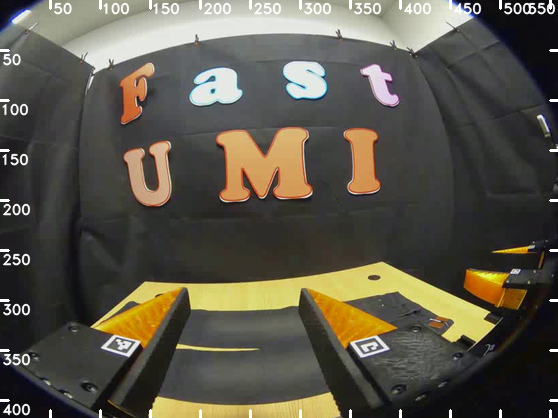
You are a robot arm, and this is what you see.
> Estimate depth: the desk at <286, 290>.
824 mm
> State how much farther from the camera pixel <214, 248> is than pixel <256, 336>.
370 mm
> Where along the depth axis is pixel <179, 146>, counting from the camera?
848 mm
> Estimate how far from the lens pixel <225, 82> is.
836 mm
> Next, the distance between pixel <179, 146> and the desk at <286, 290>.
842 mm
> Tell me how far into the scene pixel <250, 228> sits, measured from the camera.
909 mm
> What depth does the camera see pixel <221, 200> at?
884 mm
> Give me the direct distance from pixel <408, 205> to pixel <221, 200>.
855 mm
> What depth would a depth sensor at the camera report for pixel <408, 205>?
886 mm
